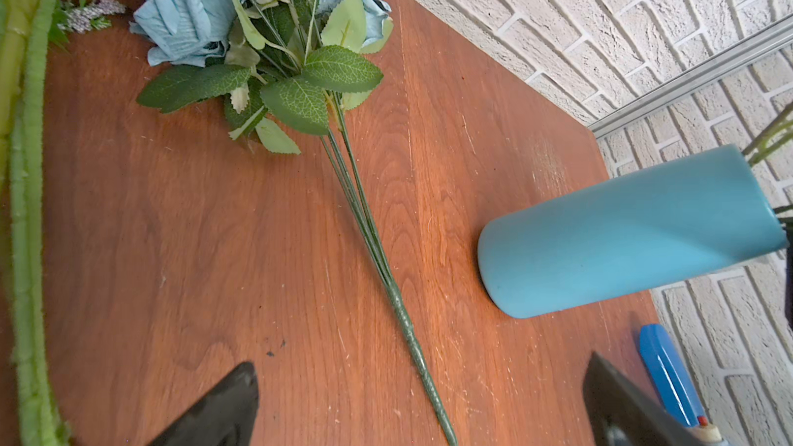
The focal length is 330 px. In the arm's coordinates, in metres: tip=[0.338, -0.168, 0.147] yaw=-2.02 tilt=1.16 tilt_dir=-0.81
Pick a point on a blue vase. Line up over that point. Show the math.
Blue vase: pixel (682, 219)
Where the gripper would land: (263, 395)
Gap right in the picture ~ 0.199 m
Gap up in the picture ~ 0.094 m
Picture right, in the arm's axes = (cos(yaw), sin(yaw)) = (cos(-2.02), sin(-2.02)) = (-0.434, -0.901)
Picture up, in the arm's axes = (-sin(yaw), cos(yaw)) = (0.901, -0.434)
Move = gap right * picture right + gap up * picture up = 0.199 * (-0.434, -0.901) + 0.094 * (0.901, -0.434) = (-0.002, -0.220) m
New position = tip + move = (0.338, -0.168) + (-0.002, -0.220) = (0.336, -0.388) m
Length of the move = sqrt((-0.002)**2 + (-0.220)**2) = 0.220 m
Lined up already (within 0.02 m)? 0.220 >= 0.02, so no
